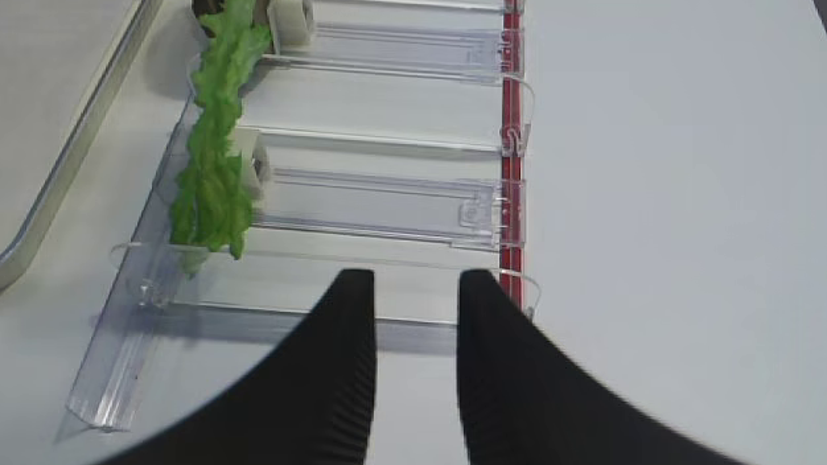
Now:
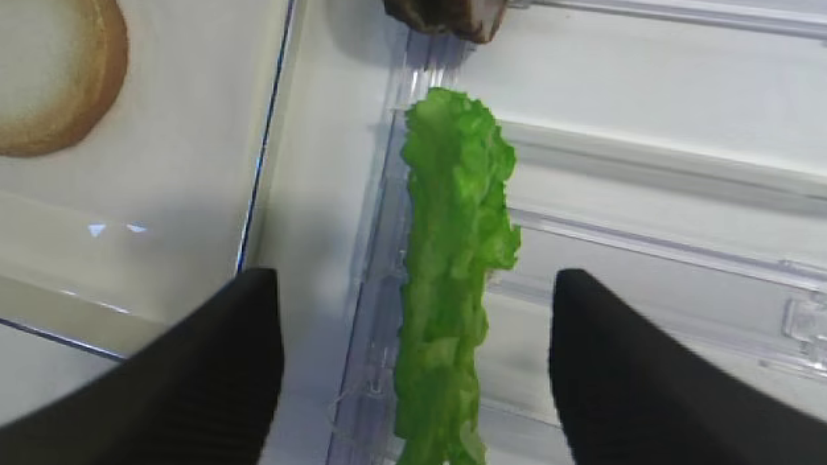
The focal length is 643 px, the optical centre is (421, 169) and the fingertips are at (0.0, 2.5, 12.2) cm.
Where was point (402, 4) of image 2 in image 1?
out of view
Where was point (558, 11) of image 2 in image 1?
[307, 71]
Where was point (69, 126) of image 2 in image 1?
out of view
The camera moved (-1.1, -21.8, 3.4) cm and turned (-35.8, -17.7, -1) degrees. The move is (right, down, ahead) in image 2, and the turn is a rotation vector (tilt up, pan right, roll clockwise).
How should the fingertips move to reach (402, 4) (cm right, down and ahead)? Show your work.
Same point in image 1: out of view, so can't triangulate
Estimated depth ≈ 19.0 cm
Right of the camera = (x - centre x) × depth / focal length = (402 - 421) × 19.0 / 643 = -0.6 cm
Down from the camera = (y - centre y) × depth / focal length = (4 - 169) × 19.0 / 643 = -4.9 cm
From the fingertips = (right, down, depth) - fingertips = (-0.6, -4.9, 19.0) - (0.0, 2.5, 12.2) = (-0.6, -7.4, 6.8) cm
Would closing now pinch that exact spot? no
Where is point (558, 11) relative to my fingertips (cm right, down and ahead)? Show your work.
Same point in image 1: (307, 71)
Lens distortion: small
With the camera's turn undone = (307, 71) rotated by (35.8, 17.7, 1) degrees = (517, -463)
Shift in y = -463 - 11 = -474 px
Pixels from centre = -463 - 169 = -632 px
Depth = (focal length × move down - pixels from centre × move ahead) / shift = (643 × (-21.8) - (-632) × 3.4) / (-474) = (-14017.4 - (-2148.8)) / (-474) = -11868.6 / (-474) = 25.0 cm
Right of the camera = (x - centre x) × depth / focal length = (558 - 421) × 25.0 / 643 = 5.3 cm
Down from the camera = (y - centre y) × depth / focal length = (11 - 169) × 25.0 / 643 = -6.1 cm
From the fingertips = (right, down, depth) - fingertips = (5.3, -6.1, 25.0) - (0.0, 2.5, 12.2) = (5.3, -8.6, 12.8) cm
Would closing now pinch that exact spot? no
